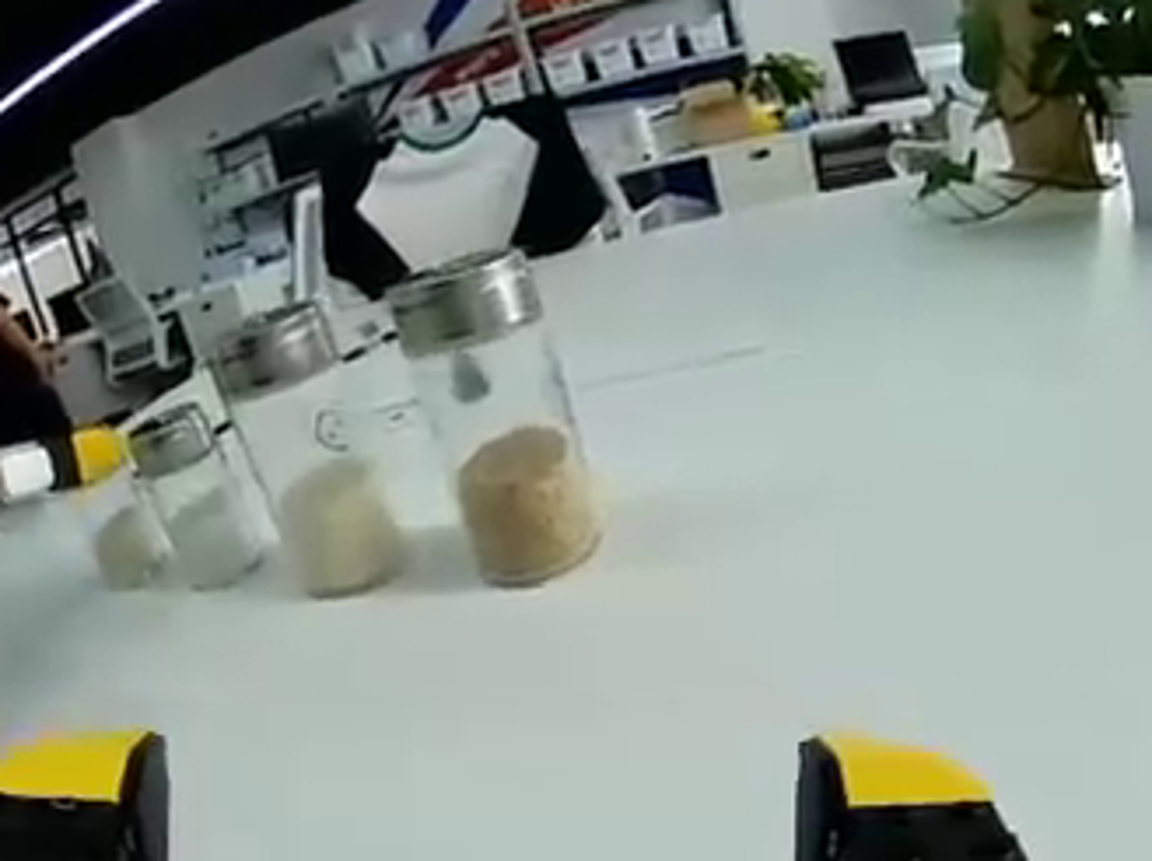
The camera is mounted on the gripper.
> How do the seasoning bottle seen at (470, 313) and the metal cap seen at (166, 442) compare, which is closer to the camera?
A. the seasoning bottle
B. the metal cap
A. the seasoning bottle
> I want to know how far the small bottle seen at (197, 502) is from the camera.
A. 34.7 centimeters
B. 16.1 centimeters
A. 34.7 centimeters
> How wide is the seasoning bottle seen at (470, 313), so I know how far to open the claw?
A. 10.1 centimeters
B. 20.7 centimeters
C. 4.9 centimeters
C. 4.9 centimeters
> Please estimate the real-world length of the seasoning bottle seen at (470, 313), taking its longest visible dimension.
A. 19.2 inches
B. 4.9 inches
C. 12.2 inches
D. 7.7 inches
B. 4.9 inches
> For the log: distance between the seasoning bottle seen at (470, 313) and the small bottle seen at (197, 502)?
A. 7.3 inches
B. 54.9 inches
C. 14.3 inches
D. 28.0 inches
A. 7.3 inches
